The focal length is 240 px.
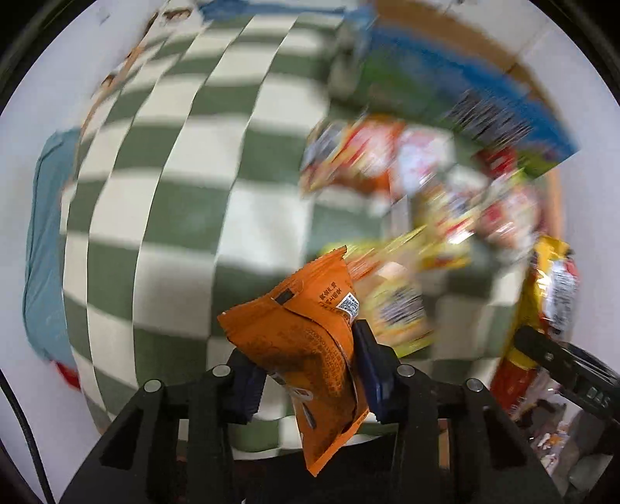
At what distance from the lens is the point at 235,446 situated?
19.3cm

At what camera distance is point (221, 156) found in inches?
7.75

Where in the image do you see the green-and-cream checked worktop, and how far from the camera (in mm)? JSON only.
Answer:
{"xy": [186, 217], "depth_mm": 189}

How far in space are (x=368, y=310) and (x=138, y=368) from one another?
9.35 inches

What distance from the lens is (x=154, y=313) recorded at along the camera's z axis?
0.597 feet

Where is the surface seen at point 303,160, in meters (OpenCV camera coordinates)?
(-0.008, -0.095, 0.207)

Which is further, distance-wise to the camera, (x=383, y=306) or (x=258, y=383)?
(x=383, y=306)

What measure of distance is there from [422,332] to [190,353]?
0.735 ft

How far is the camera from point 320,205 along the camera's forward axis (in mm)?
206

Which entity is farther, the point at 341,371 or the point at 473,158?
the point at 473,158

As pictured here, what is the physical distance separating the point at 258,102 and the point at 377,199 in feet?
0.539

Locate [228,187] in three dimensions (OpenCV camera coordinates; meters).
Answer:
(-0.074, -0.067, 0.195)

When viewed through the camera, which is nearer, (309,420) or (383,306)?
(309,420)

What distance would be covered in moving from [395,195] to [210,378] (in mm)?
215

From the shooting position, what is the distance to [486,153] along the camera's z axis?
230 mm

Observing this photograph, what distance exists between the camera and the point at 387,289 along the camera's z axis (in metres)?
0.213

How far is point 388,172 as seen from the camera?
0.217m

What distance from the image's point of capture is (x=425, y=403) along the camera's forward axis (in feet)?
0.194
